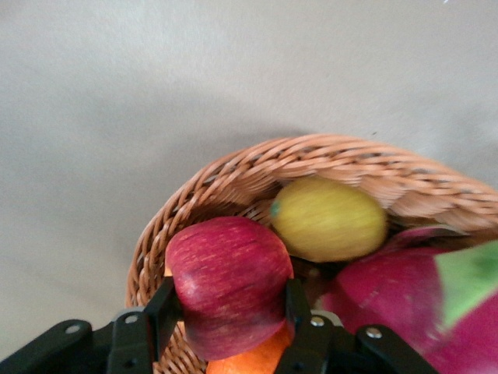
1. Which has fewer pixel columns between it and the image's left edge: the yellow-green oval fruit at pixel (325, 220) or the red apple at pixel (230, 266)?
the red apple
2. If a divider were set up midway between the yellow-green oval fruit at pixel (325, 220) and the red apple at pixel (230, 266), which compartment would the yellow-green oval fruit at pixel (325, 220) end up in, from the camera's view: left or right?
right
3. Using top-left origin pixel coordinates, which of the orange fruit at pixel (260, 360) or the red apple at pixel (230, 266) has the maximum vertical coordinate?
the orange fruit
